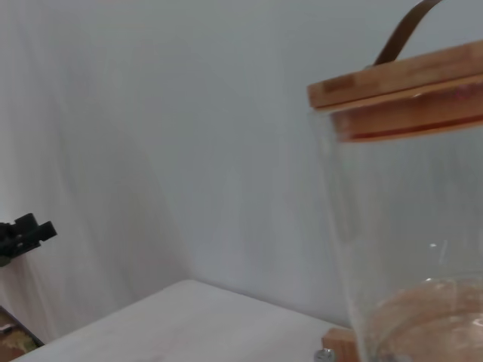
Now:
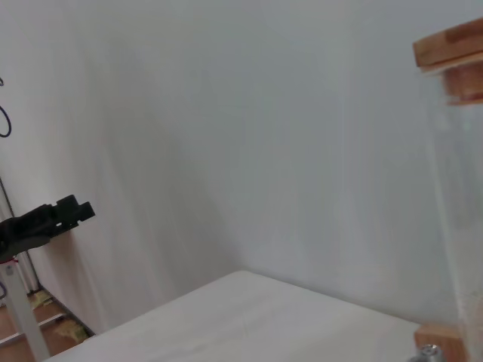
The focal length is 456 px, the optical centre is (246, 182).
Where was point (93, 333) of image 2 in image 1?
[41, 343]
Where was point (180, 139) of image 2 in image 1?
[129, 149]
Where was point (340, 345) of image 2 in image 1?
[275, 349]
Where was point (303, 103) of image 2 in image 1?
[244, 120]
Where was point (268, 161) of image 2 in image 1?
[212, 173]
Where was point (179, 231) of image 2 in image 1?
[129, 241]
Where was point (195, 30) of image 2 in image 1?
[143, 45]
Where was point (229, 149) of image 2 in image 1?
[175, 161]
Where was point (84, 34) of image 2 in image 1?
[32, 42]
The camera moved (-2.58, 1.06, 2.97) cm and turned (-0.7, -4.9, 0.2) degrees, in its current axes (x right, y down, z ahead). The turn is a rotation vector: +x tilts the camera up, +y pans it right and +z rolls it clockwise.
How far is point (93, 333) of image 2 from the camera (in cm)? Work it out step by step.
Match in image 1: (41, 343)
Lens distortion: small
Without the rotation = (41, 343) rotated by (0.7, 4.9, -0.2) degrees = (88, 332)
Disparity in x = 88 - 93 = -5 px, too small to triangulate
Depth by eye: about 199.8 cm
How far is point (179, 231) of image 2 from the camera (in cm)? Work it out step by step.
Match in image 1: (129, 241)
Lens distortion: small
Without the rotation = (129, 241) rotated by (0.7, 4.9, -0.2) degrees = (170, 235)
Disparity in x = 170 - 179 = -9 px, too small to triangulate
Depth by eye: about 103.6 cm
